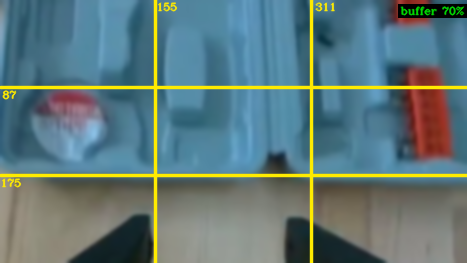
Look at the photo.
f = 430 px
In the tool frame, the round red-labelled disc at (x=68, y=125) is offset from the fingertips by 2 inches left, 0 inches up and 4 inches forward.
